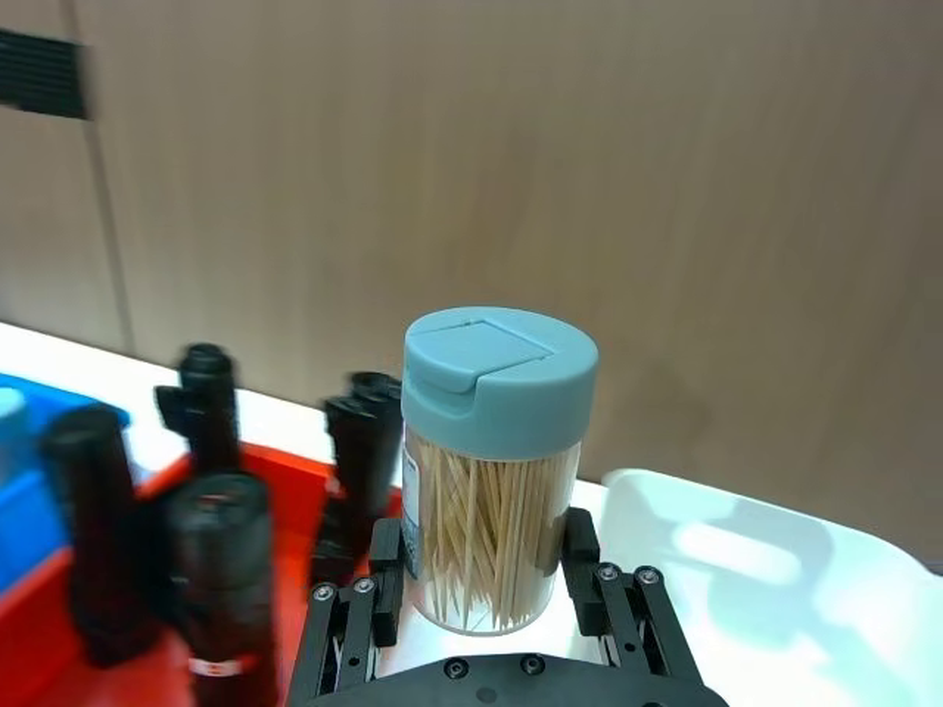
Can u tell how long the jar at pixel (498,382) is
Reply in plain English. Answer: The physical length of the jar at pixel (498,382) comes to roughly 3.1 in.
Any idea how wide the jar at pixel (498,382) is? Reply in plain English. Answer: To fit around the jar at pixel (498,382), the fingers should spread 1.6 in.
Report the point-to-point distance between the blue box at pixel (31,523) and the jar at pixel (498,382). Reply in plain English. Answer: A straight line from the blue box at pixel (31,523) to the jar at pixel (498,382) would be 17.0 in long.
